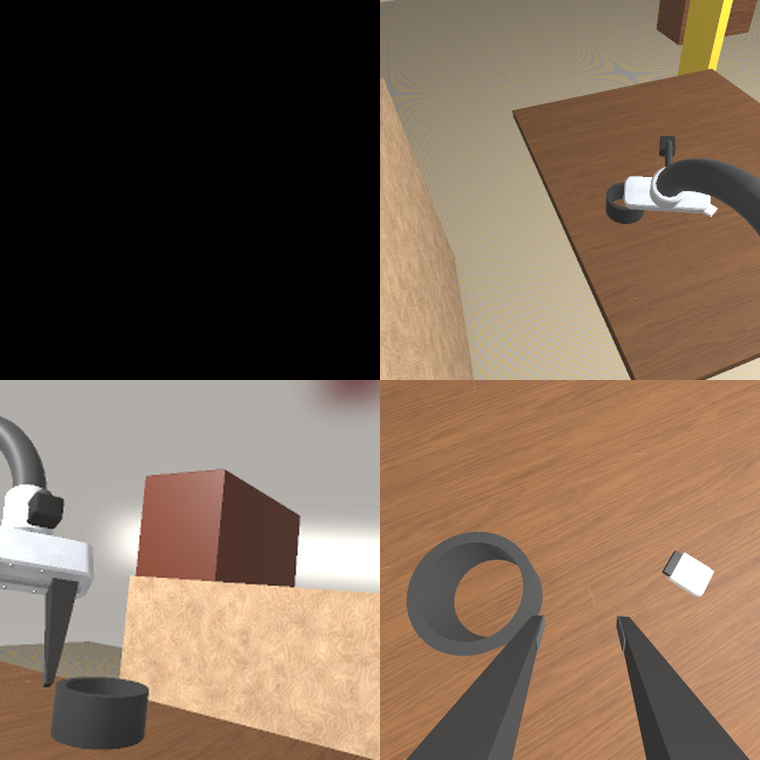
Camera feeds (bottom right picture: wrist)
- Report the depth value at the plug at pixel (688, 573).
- Somewhere near 20.4 cm.
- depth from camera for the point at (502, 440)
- Looks like 25.2 cm.
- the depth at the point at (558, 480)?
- 24.0 cm, roughly.
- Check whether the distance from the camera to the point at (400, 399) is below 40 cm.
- Yes
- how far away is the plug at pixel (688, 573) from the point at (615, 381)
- They're about 27.5 cm apart.
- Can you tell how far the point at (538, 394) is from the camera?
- Roughly 27.0 cm.
